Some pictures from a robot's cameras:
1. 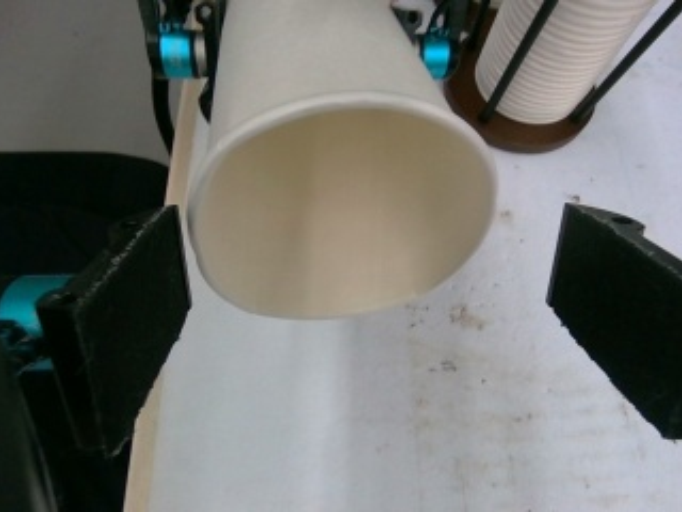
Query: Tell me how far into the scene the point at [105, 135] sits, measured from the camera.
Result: approximately 42.6 inches
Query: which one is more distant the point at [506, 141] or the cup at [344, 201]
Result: the point at [506, 141]
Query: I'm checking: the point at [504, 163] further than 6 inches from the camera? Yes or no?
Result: yes
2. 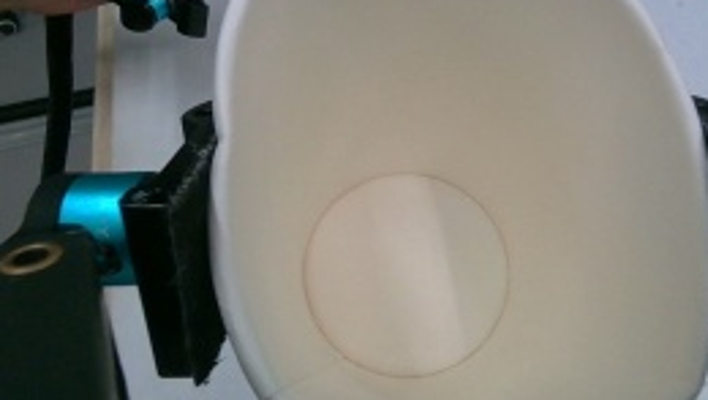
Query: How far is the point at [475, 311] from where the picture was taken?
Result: approximately 5.3 inches
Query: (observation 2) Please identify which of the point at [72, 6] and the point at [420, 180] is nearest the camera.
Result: the point at [420, 180]
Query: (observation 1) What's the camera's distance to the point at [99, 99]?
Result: approximately 44.2 inches
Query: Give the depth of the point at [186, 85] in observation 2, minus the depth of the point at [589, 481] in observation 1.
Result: 6.4 inches
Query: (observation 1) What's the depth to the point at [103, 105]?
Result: approximately 43.9 inches
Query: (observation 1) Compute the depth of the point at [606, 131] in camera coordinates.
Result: approximately 13.1 inches
